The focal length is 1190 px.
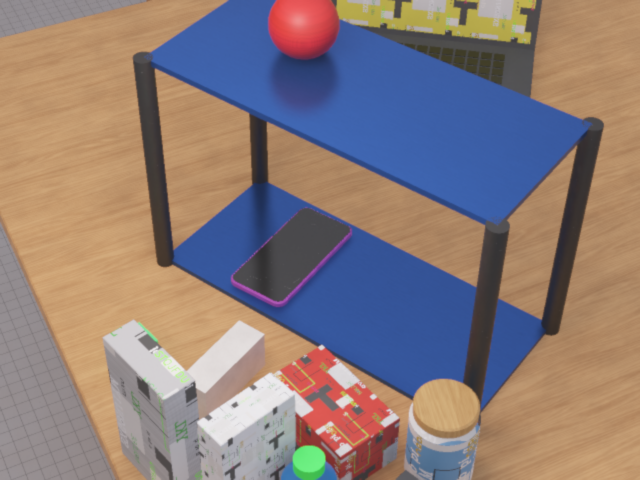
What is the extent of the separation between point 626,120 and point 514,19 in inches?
8.99

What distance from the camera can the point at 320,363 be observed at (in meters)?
1.24

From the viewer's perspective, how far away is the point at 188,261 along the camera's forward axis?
1.44 m

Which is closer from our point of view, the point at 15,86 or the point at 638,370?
the point at 638,370

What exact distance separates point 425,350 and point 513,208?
1.008ft

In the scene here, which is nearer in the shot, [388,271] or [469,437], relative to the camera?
[469,437]

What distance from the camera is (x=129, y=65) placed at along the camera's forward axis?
5.726 feet

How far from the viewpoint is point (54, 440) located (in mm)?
2035

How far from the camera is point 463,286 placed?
4.633ft

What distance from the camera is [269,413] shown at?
107.1 centimetres

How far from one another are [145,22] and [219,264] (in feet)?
1.82

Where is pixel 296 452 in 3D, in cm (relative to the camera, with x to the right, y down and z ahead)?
(-2.2, 19.8, 111.1)

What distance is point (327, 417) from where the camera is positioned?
3.910ft

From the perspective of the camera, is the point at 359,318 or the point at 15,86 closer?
the point at 359,318

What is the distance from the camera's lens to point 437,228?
1.50 meters

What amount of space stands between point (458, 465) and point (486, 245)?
0.781 feet

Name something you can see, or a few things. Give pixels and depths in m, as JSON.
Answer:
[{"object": "box", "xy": [153, 406], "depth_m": 1.093}]

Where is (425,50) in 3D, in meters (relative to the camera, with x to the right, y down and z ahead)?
(0.156, -0.280, 1.758)
